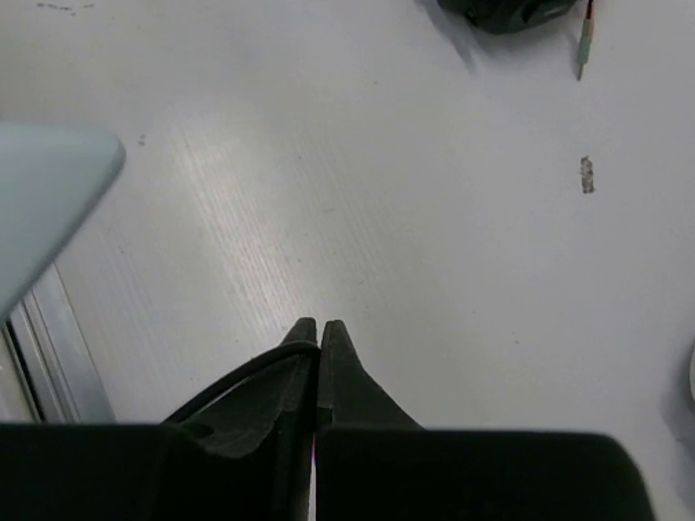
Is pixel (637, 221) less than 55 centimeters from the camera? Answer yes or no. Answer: Yes
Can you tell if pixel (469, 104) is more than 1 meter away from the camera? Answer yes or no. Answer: No
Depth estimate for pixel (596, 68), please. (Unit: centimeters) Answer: 45.2
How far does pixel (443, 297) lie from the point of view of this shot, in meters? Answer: 0.385
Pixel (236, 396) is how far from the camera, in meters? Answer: 0.090
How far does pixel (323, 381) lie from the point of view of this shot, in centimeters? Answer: 9.8
